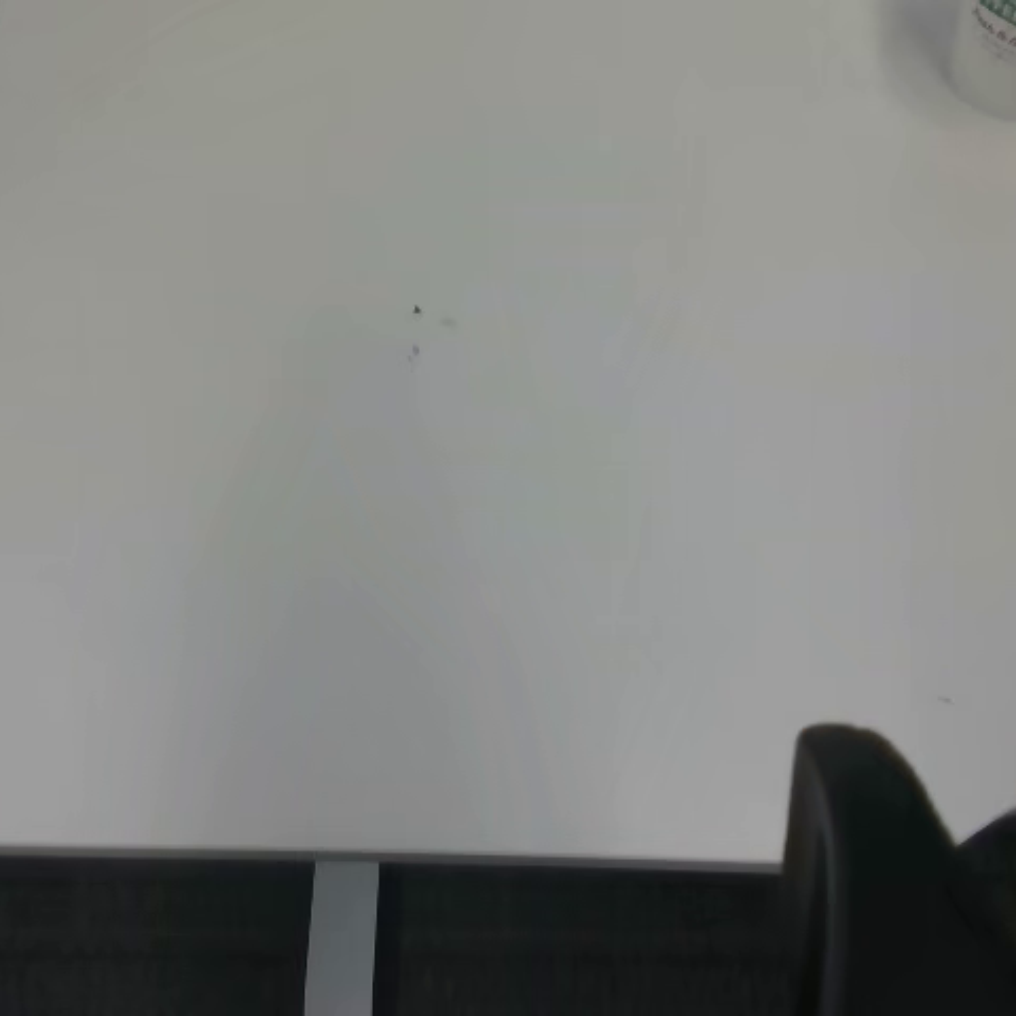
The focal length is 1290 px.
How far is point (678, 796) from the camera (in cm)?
47.1
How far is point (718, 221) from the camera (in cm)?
58.0
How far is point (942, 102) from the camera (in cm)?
60.9
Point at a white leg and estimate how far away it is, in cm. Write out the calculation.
Location: (339, 985)
Edge pixels: (310, 937), (373, 940)
Apparent span = √((373 − 310)² + (940 − 937)²) = 63 px
Real span ≈ 5.9 cm
Depth = focal length × real span / apparent span = 1290 × 5.9 / 63 = 120.8 cm
